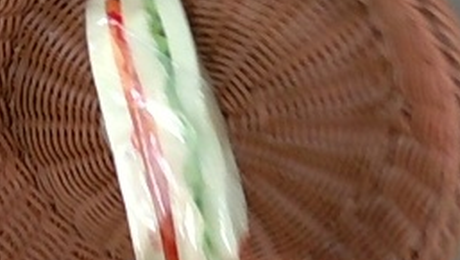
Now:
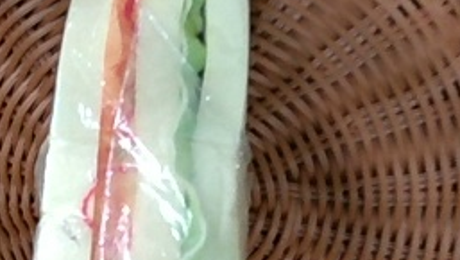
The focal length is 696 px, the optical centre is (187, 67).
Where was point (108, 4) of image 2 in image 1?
[107, 35]
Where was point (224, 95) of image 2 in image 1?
[184, 61]
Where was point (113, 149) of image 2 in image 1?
[136, 109]
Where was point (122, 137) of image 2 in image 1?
[139, 101]
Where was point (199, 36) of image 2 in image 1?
[161, 34]
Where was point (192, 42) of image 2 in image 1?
[158, 38]
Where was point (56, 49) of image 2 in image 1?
[89, 66]
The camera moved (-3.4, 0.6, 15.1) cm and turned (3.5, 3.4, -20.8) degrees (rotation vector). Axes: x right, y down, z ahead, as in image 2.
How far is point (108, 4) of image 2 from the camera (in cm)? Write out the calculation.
Match in image 1: (107, 35)
Lens distortion: small
Without the rotation = (107, 35) rotated by (-3.5, -3.4, 20.8) degrees = (75, 43)
Disparity in y = 43 − 4 = 39 px
Pixels from centre = 43 − 67 = -24 px
Depth = (focal length × move down − pixels from centre × move ahead) / disparity = (696 × 0.6 − (-24) × 15.1) / 39 = (417.6 − (-362.4)) / 39 = 780 / 39 = 20.0 cm
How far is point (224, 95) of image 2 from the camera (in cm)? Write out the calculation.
Match in image 1: (184, 61)
Lens distortion: small
Without the rotation = (184, 61) rotated by (-3.5, -3.4, 20.8) degrees = (138, 95)
Disparity in x = 138 − 224 = -86 px
Pixels from centre = 138 − 187 = -49 px
Depth = (focal length × move right − pixels from centre × move ahead) / disparity = (696 × (-3.4) − (-49) × 15.1) / (-86) = (-2366.4 − (-739.9)) / (-86) = -1626.5 / (-86) = 18.9 cm
